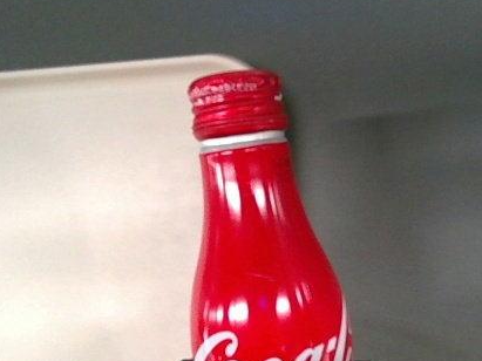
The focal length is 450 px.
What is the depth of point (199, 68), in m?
0.208
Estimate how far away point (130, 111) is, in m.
0.212
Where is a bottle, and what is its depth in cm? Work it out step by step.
Pixel: (270, 324)
Endpoints: (193, 296), (338, 285)
Apparent span = √((338 − 193)² + (296 − 285)²) = 145 px
Real span ≈ 4.3 cm
Distance = focal length × real span ÷ apparent span = 450 × 4.3 ÷ 145 = 13.3 cm
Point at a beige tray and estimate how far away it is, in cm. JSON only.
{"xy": [62, 189], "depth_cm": 21.8}
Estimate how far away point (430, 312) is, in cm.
24.9
